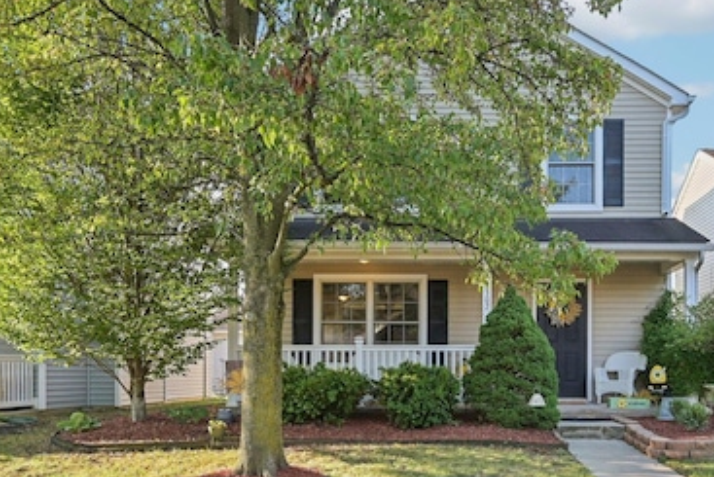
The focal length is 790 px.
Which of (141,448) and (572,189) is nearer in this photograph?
(141,448)

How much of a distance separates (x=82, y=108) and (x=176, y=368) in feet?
16.3

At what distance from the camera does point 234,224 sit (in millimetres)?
10221

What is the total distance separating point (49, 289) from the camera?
446 inches

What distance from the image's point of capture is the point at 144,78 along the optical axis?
27.7ft

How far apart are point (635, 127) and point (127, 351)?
374 inches

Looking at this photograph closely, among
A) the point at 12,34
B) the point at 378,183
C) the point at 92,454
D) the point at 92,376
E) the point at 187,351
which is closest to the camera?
the point at 378,183

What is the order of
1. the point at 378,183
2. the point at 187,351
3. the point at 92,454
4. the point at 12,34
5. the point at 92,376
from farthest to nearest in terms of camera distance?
the point at 92,376 > the point at 187,351 > the point at 92,454 > the point at 12,34 > the point at 378,183

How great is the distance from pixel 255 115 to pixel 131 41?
3181 millimetres

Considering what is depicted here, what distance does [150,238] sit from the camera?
1134cm

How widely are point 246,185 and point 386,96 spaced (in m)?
1.98

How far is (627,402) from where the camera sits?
12.1m

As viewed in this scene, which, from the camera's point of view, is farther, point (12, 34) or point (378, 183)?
point (12, 34)

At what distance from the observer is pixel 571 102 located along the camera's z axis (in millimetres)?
8841

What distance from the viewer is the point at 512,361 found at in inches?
426

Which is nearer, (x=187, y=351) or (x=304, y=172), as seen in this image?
(x=304, y=172)

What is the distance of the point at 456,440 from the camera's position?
1017cm

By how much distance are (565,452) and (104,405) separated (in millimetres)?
10153

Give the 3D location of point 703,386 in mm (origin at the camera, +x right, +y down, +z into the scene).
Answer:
(5321, 2261, 11543)

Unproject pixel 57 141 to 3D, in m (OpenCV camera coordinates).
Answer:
(-3.21, -1.03, 9.08)

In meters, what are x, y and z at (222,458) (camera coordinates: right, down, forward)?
(-1.60, 2.64, 9.52)

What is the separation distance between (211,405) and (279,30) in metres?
8.96

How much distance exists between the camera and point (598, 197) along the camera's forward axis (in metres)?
14.1
